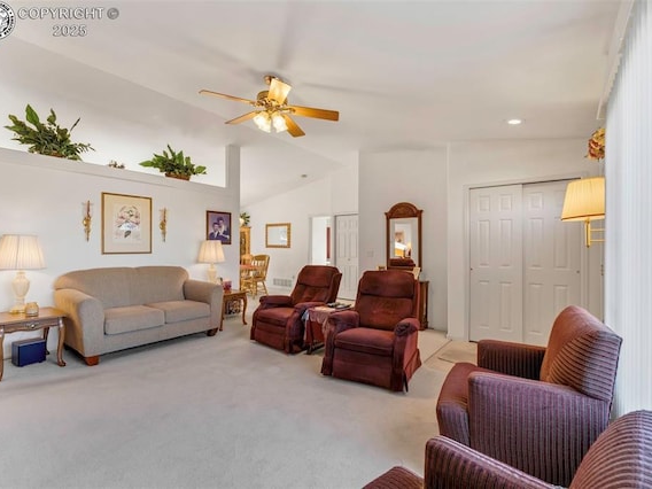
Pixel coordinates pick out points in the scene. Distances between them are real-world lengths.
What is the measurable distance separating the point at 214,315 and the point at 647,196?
14.4 feet

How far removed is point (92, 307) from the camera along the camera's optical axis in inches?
135

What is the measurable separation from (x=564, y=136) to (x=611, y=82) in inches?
72.5

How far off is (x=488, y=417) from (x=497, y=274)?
295cm

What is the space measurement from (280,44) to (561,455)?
302 cm

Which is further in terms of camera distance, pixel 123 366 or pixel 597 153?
pixel 123 366

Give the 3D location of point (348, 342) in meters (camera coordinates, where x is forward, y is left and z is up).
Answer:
(3.00, -0.21, -0.89)

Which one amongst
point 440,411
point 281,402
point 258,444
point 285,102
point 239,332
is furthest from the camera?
point 239,332

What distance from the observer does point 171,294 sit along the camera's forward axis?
461 centimetres

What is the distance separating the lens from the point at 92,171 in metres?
4.15

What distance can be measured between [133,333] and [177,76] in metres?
2.73

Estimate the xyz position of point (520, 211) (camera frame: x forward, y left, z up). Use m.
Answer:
(3.95, -2.39, 0.40)

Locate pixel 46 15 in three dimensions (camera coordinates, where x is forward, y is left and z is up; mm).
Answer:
(2638, 2116, 1741)

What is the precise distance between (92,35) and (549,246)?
194 inches

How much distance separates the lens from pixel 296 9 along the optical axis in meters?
2.11

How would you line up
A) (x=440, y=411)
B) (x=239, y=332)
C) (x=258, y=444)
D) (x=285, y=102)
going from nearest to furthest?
(x=440, y=411), (x=258, y=444), (x=285, y=102), (x=239, y=332)

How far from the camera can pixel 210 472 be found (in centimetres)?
185

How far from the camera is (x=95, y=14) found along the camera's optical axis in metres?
2.54

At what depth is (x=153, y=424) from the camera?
7.63ft

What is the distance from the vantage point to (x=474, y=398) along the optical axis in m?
1.57

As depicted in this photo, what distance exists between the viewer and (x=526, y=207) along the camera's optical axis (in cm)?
392

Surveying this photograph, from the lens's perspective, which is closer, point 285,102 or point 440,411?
point 440,411

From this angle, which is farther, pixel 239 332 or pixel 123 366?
pixel 239 332
